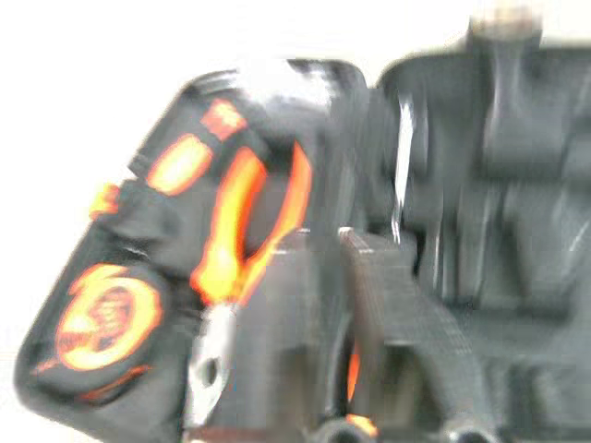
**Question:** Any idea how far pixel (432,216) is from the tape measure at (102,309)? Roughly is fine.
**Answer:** Straight line: 16 cm.

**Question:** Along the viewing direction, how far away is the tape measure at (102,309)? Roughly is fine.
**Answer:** I'd estimate 17 cm.

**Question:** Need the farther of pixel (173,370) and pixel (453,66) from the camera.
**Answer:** Farther: pixel (453,66)

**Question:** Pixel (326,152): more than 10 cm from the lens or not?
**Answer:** Yes.

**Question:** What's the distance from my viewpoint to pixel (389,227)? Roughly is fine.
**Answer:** Around 17 cm.

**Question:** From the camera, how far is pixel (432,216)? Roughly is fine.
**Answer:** It's roughly 16 cm from the lens.

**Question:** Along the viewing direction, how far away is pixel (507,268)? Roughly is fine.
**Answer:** Estimated at 15 cm.

